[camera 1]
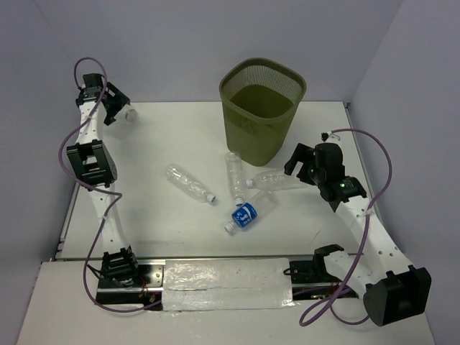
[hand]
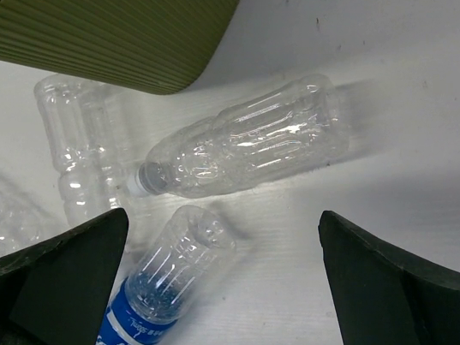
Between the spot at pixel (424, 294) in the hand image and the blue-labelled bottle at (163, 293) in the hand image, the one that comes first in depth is the spot at pixel (424, 294) in the hand image.
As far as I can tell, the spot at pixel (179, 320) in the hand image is 34.3 cm from the camera.
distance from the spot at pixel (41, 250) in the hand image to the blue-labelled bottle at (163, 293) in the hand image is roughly 21.4 cm
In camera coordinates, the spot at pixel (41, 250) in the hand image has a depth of 9.6 cm.
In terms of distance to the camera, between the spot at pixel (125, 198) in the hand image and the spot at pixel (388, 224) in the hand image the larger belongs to the spot at pixel (125, 198) in the hand image.
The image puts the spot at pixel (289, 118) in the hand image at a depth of 22.9 cm.
